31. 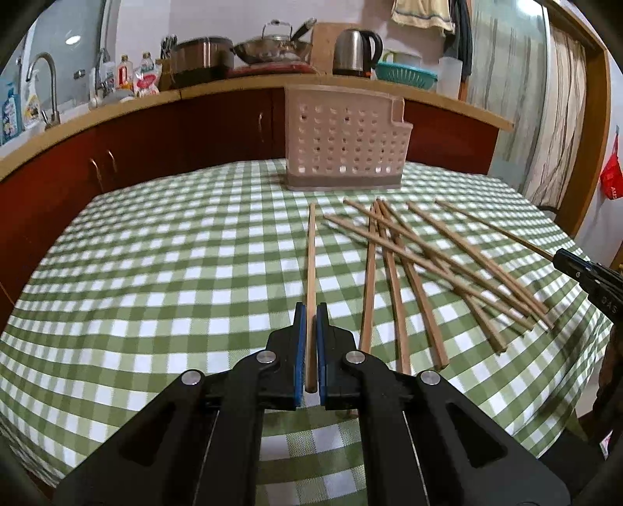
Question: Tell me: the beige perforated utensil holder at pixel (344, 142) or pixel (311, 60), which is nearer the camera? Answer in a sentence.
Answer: It's the beige perforated utensil holder at pixel (344, 142).

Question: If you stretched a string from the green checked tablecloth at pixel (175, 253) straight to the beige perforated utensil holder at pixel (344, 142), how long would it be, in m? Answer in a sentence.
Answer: I get 0.245 m.

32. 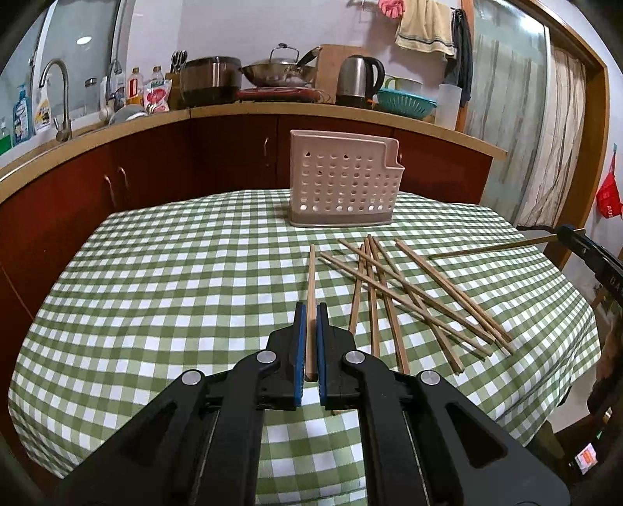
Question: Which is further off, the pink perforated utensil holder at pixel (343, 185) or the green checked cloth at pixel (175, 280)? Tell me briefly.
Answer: The pink perforated utensil holder, I'd say.

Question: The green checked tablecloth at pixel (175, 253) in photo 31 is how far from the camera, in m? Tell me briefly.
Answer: About 0.212 m.

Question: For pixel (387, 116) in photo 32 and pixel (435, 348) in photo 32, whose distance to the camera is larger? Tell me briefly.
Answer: Farther: pixel (387, 116) in photo 32

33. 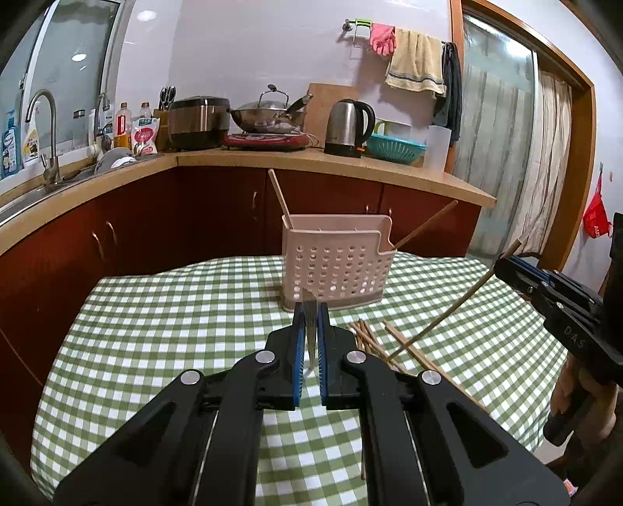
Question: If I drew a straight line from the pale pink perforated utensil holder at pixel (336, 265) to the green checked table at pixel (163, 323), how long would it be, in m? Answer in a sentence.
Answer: The distance is about 0.292 m.

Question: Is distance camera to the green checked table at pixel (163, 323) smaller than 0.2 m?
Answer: nope

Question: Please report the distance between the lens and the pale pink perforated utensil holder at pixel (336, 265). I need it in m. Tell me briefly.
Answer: 0.356 m.

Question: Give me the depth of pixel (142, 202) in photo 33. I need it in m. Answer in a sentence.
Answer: The depth is 0.600 m.

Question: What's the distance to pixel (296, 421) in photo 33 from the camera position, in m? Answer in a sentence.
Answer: Pixel (296, 421) in photo 33 sits about 0.219 m away.

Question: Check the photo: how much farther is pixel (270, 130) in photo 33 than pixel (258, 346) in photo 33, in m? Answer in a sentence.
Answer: Pixel (270, 130) in photo 33 sits 0.520 m further back.

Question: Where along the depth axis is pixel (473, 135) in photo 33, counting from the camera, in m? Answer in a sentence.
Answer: I'd estimate 1.199 m.

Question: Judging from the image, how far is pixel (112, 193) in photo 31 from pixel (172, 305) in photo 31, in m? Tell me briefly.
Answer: Around 0.376 m.

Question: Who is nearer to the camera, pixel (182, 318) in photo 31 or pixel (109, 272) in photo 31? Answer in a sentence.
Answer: The nearer one is pixel (182, 318) in photo 31.

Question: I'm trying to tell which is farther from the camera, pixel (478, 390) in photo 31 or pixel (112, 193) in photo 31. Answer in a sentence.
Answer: That would be pixel (112, 193) in photo 31.

